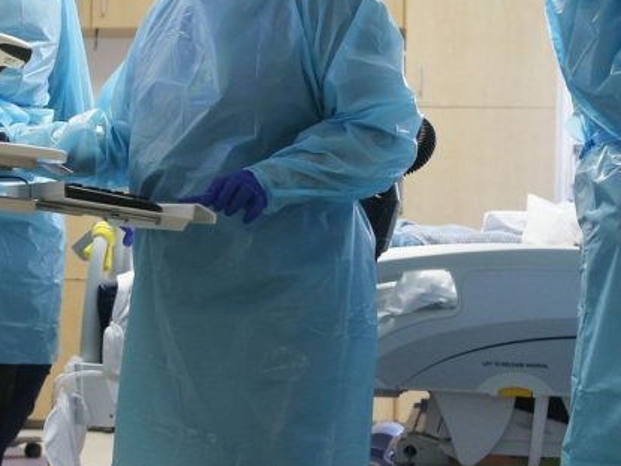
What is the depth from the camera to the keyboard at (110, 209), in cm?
141.4
